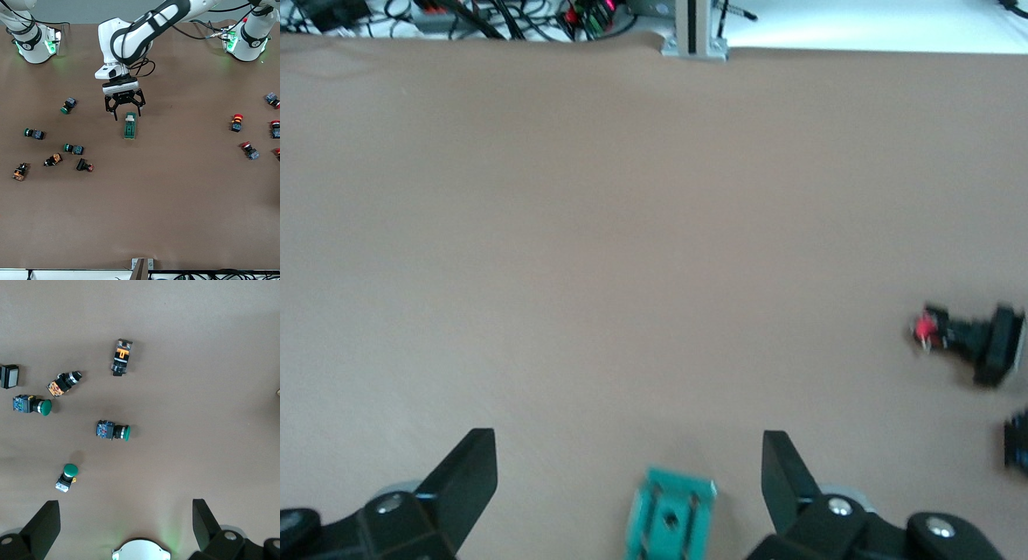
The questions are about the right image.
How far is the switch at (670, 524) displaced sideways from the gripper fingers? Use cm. Around 1.7cm right.
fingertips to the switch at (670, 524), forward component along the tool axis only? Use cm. Something like 7.3cm.
